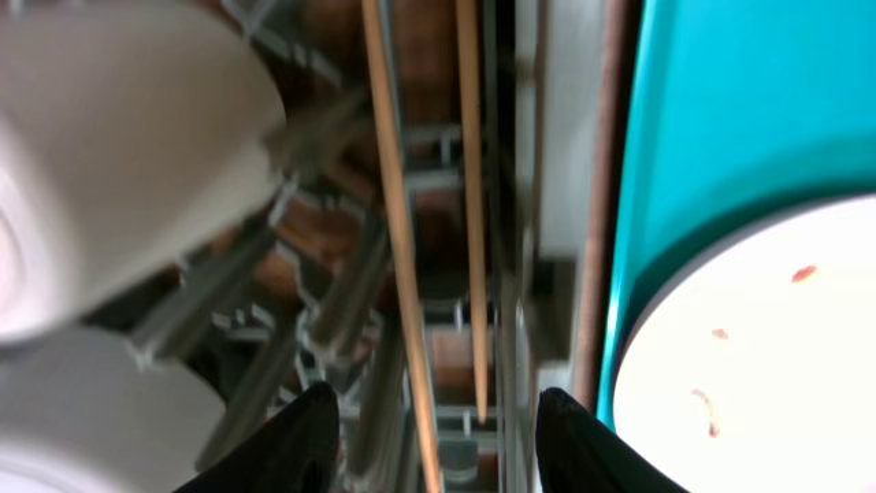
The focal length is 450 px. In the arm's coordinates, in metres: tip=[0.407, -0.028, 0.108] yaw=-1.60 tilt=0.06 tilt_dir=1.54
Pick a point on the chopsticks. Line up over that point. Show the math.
Chopsticks: at (394, 206)
Spot straight below the gripper: (453, 224)
Offset right in the image ≈ -0.019 m
Offset up in the image ≈ 0.015 m
Image right, in the arm's axes = (cos(yaw), sin(yaw)) = (cos(-1.60), sin(-1.60)) = (-0.029, -1.000)
Image up, in the arm's axes = (-sin(yaw), cos(yaw)) = (1.000, -0.029)
Move = offset right * image right + offset up * image up = -0.019 * (-0.029, -1.000) + 0.015 * (1.000, -0.029) = (0.016, 0.019) m
Goal = tip + move = (0.407, -0.028) + (0.016, 0.019) = (0.423, -0.009) m
Distance to move = sqrt(0.016^2 + 0.019^2) = 0.025 m
Lined up already (within 0.02 m)? 0.025 >= 0.02, so no
